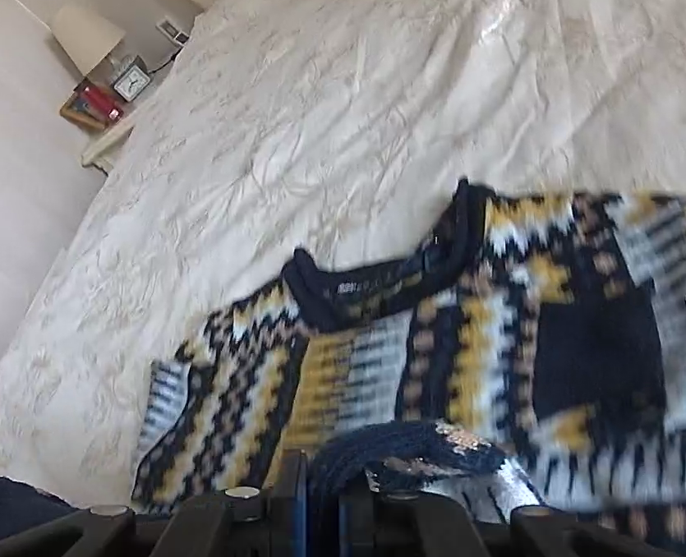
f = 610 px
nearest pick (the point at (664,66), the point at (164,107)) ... the point at (664,66)
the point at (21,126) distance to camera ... 175 centimetres
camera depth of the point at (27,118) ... 177 centimetres
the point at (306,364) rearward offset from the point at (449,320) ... 6 centimetres
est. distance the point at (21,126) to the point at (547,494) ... 197 centimetres
